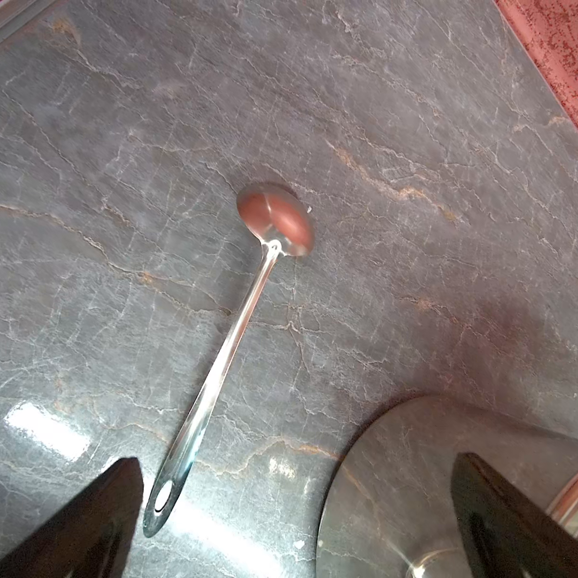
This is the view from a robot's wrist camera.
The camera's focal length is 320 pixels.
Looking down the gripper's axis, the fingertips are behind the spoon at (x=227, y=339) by 15.8 centimeters.
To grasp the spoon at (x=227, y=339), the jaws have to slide left.
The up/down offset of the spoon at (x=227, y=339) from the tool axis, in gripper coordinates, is 6.9 centimeters down.
